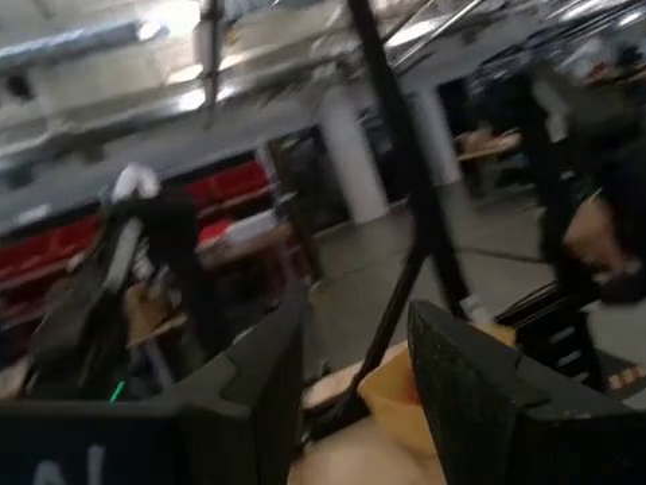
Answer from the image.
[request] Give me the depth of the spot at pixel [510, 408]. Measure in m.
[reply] 0.06
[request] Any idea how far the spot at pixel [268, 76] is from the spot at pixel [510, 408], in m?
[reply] 5.31
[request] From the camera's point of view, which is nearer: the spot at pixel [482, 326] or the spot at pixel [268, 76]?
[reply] spot at pixel [482, 326]
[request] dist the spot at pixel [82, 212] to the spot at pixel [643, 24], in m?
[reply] 5.67
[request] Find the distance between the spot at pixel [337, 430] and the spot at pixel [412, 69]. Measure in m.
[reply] 5.08
